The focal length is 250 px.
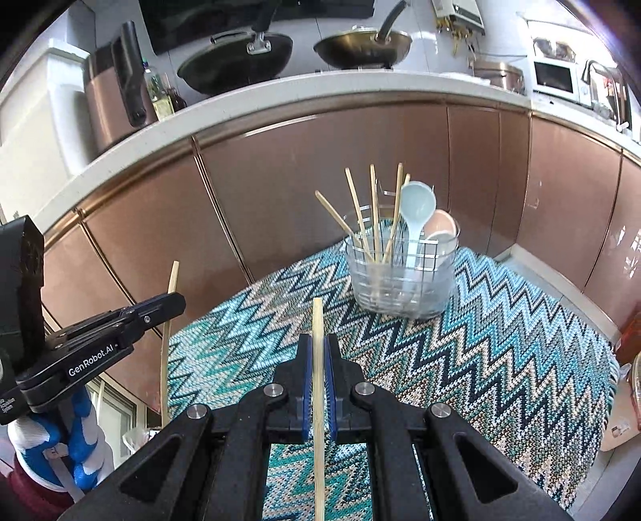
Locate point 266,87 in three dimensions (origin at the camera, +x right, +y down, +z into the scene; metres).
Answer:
(-0.079, -0.303, 0.298)

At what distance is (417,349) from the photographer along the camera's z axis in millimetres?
297

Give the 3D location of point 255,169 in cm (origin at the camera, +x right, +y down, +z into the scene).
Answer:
(-10.3, -18.6, 38.0)

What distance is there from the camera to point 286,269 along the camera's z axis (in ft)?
1.570

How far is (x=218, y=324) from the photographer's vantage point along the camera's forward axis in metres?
0.407

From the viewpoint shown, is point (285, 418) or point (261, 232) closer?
point (285, 418)

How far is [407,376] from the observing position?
271mm

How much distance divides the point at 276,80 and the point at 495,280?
1.622ft

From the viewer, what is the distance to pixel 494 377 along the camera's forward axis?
0.231m

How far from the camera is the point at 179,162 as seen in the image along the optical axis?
319 mm

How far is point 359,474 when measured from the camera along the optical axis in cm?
18.5

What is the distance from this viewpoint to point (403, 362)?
28.7 centimetres

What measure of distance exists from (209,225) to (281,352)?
0.250m

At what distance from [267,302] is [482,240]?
82.6 centimetres

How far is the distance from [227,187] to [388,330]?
0.340 meters

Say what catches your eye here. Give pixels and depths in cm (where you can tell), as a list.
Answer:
- clear utensil holder [400, 276]
- pale kitchen counter [280, 93]: 31.2 cm
- zigzag teal cloth [480, 341]: 27.5 cm

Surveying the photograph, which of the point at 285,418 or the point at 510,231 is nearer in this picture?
the point at 285,418

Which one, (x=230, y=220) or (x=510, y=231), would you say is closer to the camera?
(x=230, y=220)
